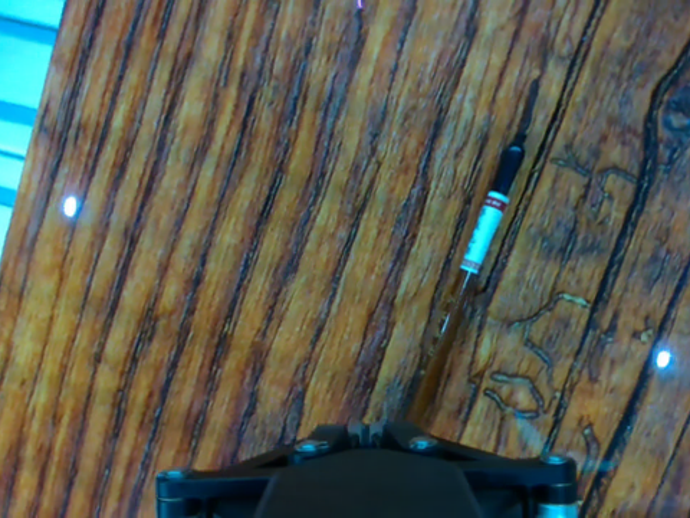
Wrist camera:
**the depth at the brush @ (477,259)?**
Estimated at 11.0 inches.

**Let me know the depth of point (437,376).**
Its depth is about 11.3 inches.

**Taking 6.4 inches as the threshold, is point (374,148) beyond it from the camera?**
yes

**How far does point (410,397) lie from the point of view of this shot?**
It's about 11.4 inches away.

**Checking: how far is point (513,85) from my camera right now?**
Somewhere near 11.2 inches.

